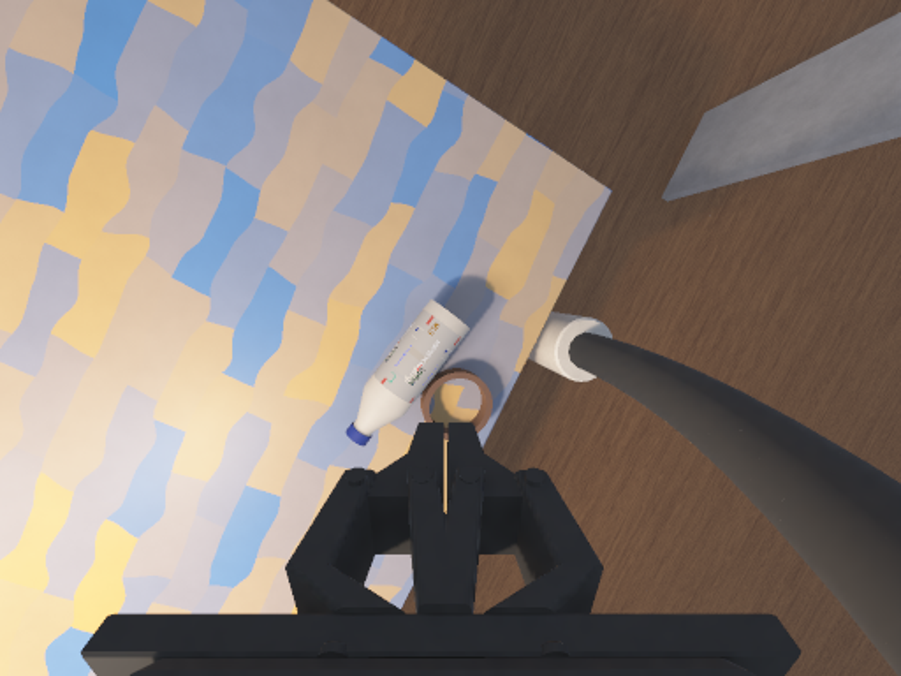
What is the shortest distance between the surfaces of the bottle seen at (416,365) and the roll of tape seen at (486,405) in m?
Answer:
0.008
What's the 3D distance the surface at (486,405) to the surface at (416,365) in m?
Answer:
0.122
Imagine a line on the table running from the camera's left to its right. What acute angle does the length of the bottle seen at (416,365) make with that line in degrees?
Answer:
52
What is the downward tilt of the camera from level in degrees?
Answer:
76
